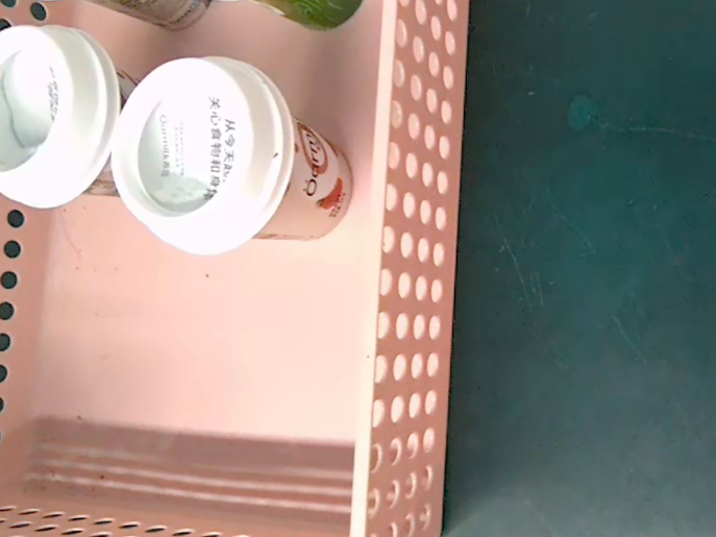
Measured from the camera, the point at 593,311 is 290 mm away.
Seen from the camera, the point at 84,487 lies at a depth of 419 mm.
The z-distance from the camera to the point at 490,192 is 322 mm.
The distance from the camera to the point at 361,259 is 352 mm.
